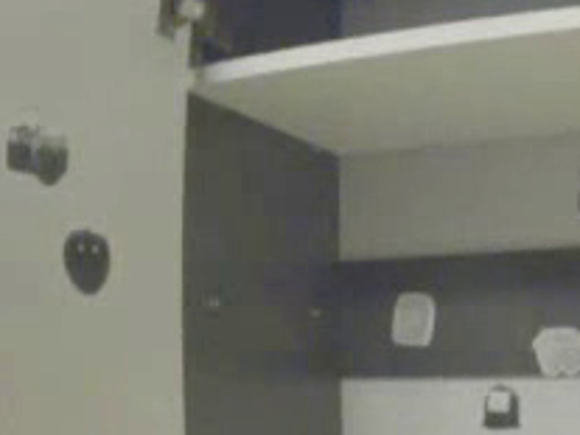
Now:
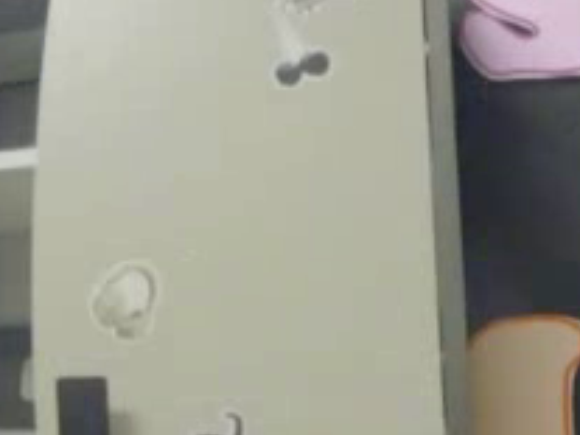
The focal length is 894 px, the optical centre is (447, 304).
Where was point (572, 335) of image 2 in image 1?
out of view
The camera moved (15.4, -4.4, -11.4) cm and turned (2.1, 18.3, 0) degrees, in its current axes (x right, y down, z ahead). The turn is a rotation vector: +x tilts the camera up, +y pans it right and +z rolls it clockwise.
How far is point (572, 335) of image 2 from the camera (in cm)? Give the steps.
In image 1: out of view, so can't triangulate
Estimated depth ≈ 97.0 cm
